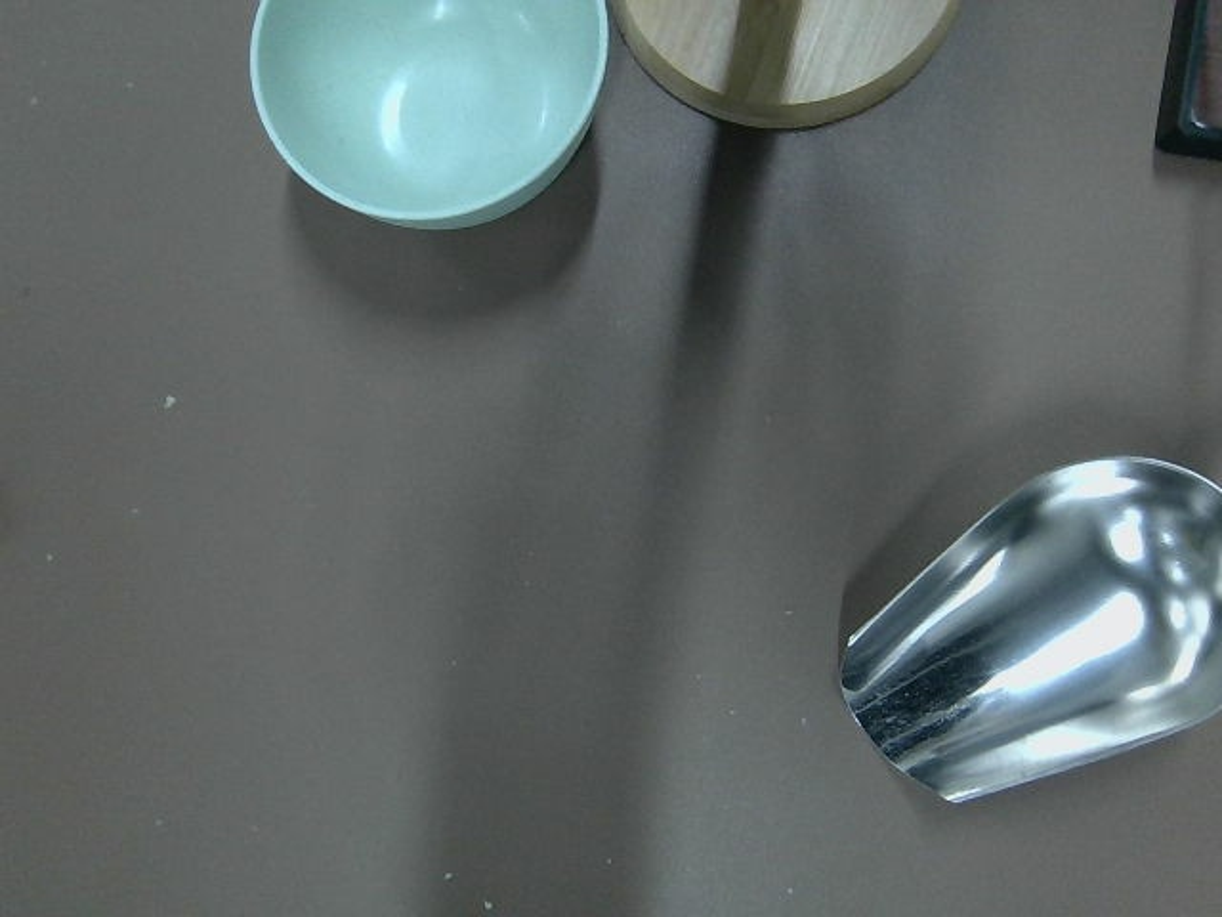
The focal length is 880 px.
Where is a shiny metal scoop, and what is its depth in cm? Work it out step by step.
Location: (1039, 633)
Opposite edges: (1002, 501), (1089, 762)
Size in the image = √((1089 − 1002)² + (762 − 501)²) = 275 px
Actual size ≈ 9.7 cm
Distance = focal length × actual size ÷ size in the image = 880 × 9.7 ÷ 275 = 31.0 cm
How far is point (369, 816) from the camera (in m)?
0.35
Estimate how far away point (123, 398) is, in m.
0.38
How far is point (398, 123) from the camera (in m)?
0.37
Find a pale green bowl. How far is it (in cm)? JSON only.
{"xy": [428, 96], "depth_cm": 37.2}
